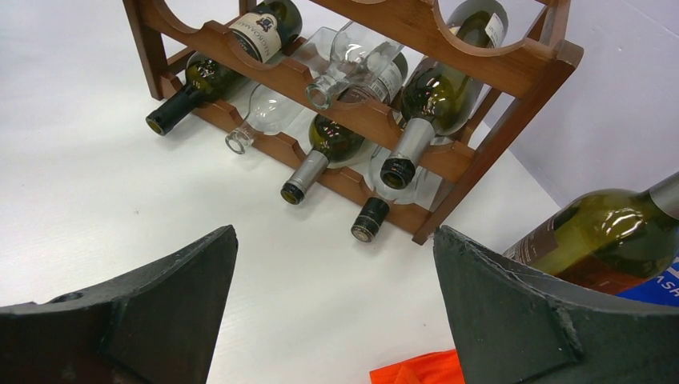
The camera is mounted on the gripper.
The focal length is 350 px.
**Please report the distance between the lens and the point at (288, 120). Tell me briefly.**
Somewhere near 18.3in.

**From this vantage point, how far off is the point at (496, 18)? Tell me briefly.**
Roughly 15.7in.

**Has the point at (314, 247) got more than 9in of space between it and the camera?**
yes

**Check whether the distance from the camera to the point at (37, 233) exceeds 7in.**
yes

**Between the point at (201, 317) and the point at (314, 247), what's the distance? Tell me briefly.**
Straight line: 11.7in.

